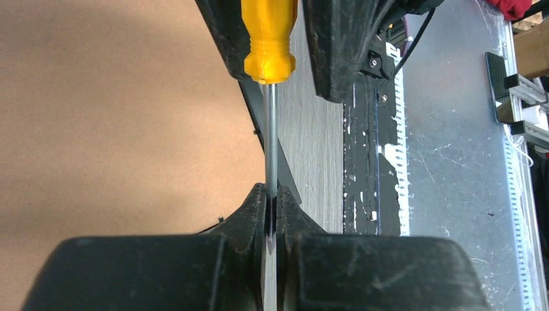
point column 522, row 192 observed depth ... 619 millimeters
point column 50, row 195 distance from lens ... 197 millimeters
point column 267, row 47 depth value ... 85 millimeters
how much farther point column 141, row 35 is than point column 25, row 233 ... 59 millimeters
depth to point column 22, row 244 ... 186 millimeters
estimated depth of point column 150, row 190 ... 230 millimeters
